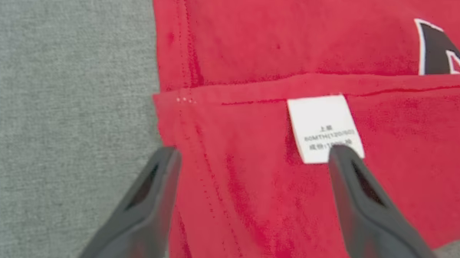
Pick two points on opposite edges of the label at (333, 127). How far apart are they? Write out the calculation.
Real span: about 2.8 cm
Opposite edges: (293, 133), (355, 124)
Span in the image = sqrt((355 - 293)^2 + (133 - 124)^2) = 63 px
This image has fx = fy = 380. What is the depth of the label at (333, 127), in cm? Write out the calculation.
Distance = focal length * real span / span in the image = 380 * 2.8 / 63 = 16.9 cm
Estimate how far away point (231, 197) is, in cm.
15.6
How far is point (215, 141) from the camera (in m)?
0.159
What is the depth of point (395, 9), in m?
0.203
